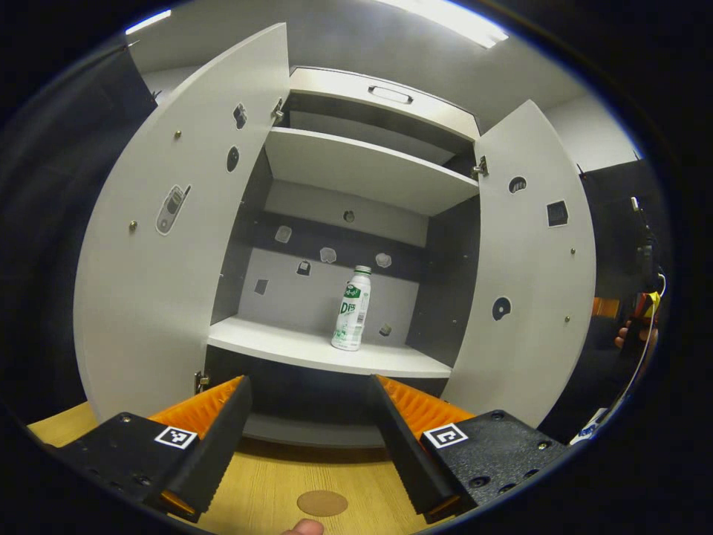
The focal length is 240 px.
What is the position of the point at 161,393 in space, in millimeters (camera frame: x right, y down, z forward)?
(-206, 162, 159)

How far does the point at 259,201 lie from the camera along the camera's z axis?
541mm

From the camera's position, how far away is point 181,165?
15.0 cm

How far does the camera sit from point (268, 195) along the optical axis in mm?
617

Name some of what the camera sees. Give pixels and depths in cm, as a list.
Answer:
- cabinet [358, 171]: 51.6 cm
- bottle [353, 309]: 48.3 cm

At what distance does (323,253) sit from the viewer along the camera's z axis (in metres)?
0.65

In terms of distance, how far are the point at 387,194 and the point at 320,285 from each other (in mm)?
342

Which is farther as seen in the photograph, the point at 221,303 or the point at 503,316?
the point at 221,303

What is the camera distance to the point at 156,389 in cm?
14.9

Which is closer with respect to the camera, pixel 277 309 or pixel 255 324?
pixel 255 324

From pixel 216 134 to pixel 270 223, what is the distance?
0.44 m

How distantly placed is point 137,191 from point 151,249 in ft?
0.20

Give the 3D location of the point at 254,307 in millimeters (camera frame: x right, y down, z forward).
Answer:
(-276, 127, 596)

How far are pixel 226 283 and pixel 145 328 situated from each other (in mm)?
308

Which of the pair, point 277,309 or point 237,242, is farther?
point 277,309

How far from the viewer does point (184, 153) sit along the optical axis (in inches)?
5.79

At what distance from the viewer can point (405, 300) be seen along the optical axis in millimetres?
704

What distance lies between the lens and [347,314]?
1.592 feet
